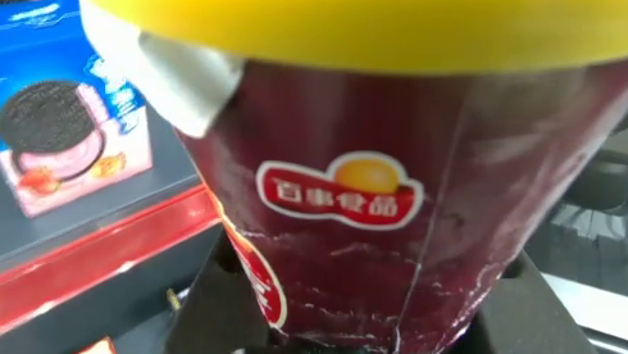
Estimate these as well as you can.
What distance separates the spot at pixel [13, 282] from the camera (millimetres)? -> 277 mm.
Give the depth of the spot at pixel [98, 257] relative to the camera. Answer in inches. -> 12.4 in.
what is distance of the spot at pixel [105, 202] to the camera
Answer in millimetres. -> 320 mm.
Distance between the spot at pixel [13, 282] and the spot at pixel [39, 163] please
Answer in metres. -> 0.079 m.
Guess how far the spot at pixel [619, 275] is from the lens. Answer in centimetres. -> 49.7 cm.
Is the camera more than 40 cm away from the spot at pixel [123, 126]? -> No.
